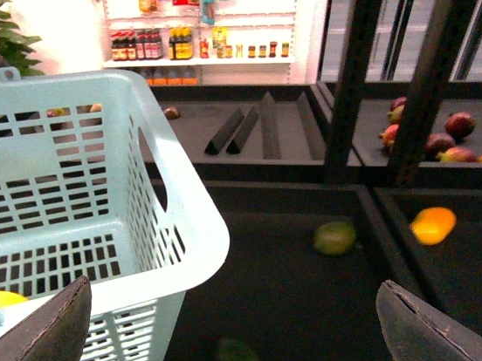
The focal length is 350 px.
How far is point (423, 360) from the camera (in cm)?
8.1
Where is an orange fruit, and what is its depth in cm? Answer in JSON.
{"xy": [432, 223], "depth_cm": 72.9}
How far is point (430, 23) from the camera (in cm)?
63.1
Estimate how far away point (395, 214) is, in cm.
70.9
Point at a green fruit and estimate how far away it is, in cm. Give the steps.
Pixel: (334, 238)
Edge pixels: (313, 238), (356, 238)
Size in the image = 356 - 313 = 43 px
True size ≈ 8.5 cm
Depth = focal length · true size / size in the image = 350 · 8.5 / 43 = 69.2 cm
